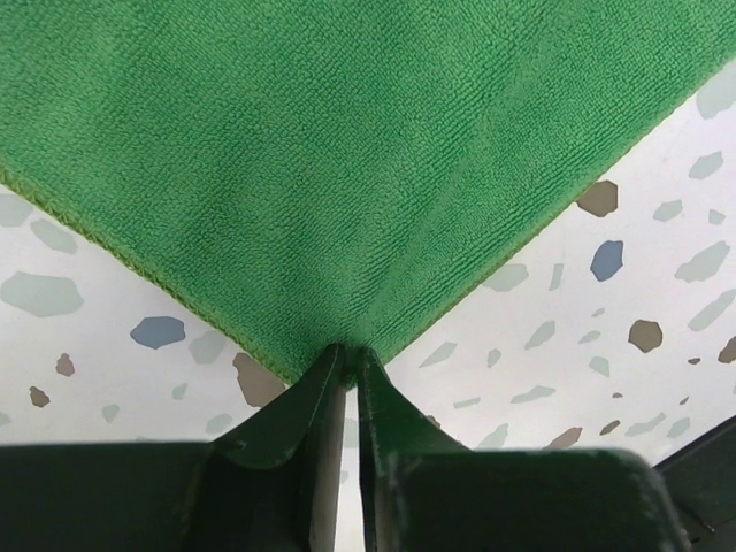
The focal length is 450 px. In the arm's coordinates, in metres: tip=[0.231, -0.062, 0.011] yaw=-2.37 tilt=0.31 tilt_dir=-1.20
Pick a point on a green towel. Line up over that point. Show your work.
Green towel: pixel (317, 169)
Going straight down, the gripper lands at: (349, 346)
Offset right in the picture: about -0.007 m
Offset up in the picture: about 0.062 m
Picture right, in the arm's axes = (cos(yaw), sin(yaw)) = (cos(-2.37), sin(-2.37)) = (-0.717, -0.697)
Picture up, in the arm's axes = (-sin(yaw), cos(yaw)) = (0.697, -0.717)
Move = offset right * picture right + offset up * picture up = -0.007 * (-0.717, -0.697) + 0.062 * (0.697, -0.717) = (0.048, -0.040) m
Goal = tip + move = (0.231, -0.062) + (0.048, -0.040) = (0.279, -0.102) m
Distance to move = sqrt(0.048^2 + (-0.040)^2) = 0.062 m
Already lined up (within 0.02 m)? 0.062 >= 0.02, so no
